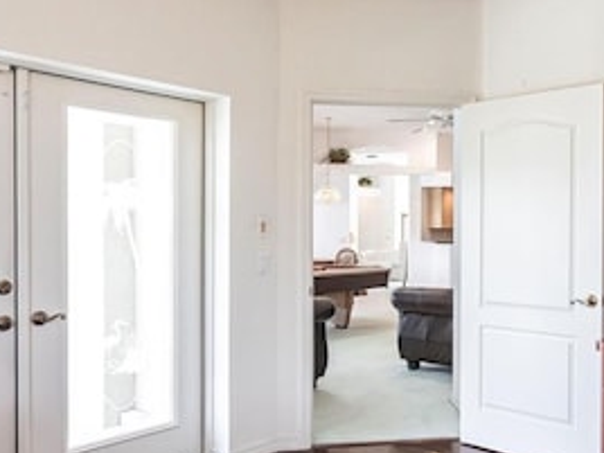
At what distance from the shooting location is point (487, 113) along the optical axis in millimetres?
3741

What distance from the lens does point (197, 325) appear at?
387 centimetres

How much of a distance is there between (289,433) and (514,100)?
2322 millimetres

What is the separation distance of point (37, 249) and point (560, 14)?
9.41 feet

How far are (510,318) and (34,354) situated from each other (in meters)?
2.35

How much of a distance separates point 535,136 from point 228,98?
1668 millimetres

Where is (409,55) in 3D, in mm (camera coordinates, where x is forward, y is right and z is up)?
(3932, 648, 1016)

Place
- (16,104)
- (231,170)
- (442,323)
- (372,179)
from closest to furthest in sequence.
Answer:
1. (16,104)
2. (231,170)
3. (442,323)
4. (372,179)

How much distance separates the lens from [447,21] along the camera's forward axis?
3924 mm

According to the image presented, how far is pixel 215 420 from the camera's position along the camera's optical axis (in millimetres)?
3877

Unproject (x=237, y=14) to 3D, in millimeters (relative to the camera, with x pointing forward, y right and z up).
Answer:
(3760, -314, 1141)

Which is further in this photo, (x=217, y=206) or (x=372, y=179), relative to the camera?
(x=372, y=179)

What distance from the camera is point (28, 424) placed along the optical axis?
3.25 m

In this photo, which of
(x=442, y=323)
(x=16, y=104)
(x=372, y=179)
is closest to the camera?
(x=16, y=104)

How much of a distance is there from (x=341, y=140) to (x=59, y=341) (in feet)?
23.2

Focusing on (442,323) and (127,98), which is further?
(442,323)

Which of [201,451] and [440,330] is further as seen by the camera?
[440,330]

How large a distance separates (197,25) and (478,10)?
5.35ft

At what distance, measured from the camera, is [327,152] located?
9754 millimetres

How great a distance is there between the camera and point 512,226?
3.64 m

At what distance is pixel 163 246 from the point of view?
3.73 metres

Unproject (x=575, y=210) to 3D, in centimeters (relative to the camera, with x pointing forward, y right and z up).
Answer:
(334, 145, 8)

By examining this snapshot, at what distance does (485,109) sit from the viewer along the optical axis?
3755 millimetres
